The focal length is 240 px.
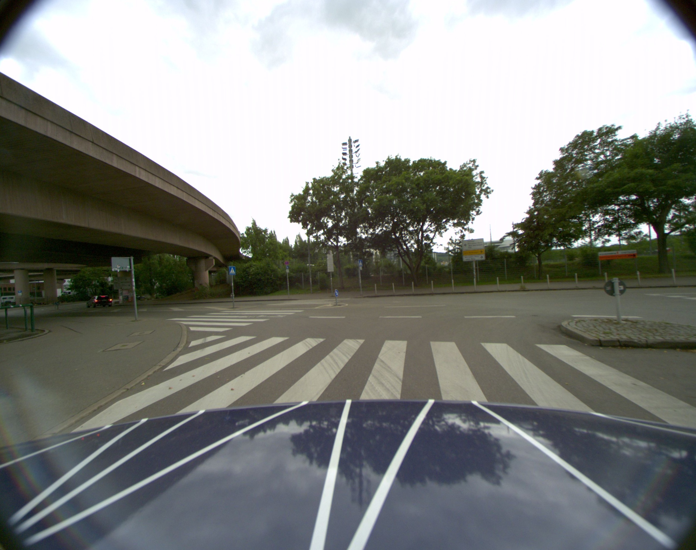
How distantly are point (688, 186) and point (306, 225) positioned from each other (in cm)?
2722

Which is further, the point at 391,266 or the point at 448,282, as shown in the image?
the point at 391,266

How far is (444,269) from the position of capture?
84.7 ft

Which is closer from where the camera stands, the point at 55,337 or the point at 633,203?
the point at 55,337

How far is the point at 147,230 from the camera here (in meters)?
19.6

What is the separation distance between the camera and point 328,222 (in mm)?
29939

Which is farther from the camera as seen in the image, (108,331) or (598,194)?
(598,194)

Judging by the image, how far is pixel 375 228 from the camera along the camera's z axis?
29766 mm

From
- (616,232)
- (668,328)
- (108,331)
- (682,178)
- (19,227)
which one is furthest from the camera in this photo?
(616,232)

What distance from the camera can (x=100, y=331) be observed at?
9381mm

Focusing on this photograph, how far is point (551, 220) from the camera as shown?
2079cm

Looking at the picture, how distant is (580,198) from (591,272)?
302 inches

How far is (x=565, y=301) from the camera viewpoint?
38.9ft

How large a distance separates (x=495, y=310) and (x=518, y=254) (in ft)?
66.0

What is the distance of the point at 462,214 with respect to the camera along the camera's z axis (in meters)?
22.4

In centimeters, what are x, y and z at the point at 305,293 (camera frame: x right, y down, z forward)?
(-524, 187, 2899)

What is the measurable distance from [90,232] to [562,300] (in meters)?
27.2

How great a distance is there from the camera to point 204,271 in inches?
1508

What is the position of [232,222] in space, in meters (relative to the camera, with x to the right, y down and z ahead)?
(-14.51, -6.78, 30.25)

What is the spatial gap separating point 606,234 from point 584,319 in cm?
2236

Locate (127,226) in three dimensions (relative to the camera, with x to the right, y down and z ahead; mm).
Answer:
(-15918, -3660, 17531)

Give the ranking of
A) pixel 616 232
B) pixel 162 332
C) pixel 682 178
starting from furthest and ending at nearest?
pixel 616 232, pixel 682 178, pixel 162 332

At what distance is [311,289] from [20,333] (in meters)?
22.2
